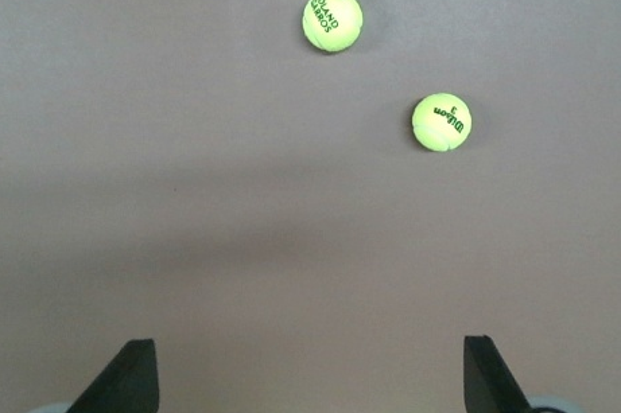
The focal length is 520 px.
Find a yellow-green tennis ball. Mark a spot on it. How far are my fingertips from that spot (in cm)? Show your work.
Where the fingertips would meet: at (311, 346), depth ~ 16.4 cm
Yellow-green tennis ball: at (332, 14), depth ~ 56.8 cm
Forward = object depth - fingertip depth = 56.8 - 16.4 = 40.4 cm
Right of the fingertips ~ -0.4 cm
Down from the fingertips ~ -21.5 cm
Total distance = sqrt(forward**2 + right**2 + down**2) = sqrt(40.4**2 + (-0.4)**2 + (-21.5)**2) = 45.8 cm
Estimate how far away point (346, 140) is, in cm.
64.7
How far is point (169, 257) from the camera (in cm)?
67.0
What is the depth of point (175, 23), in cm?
62.4
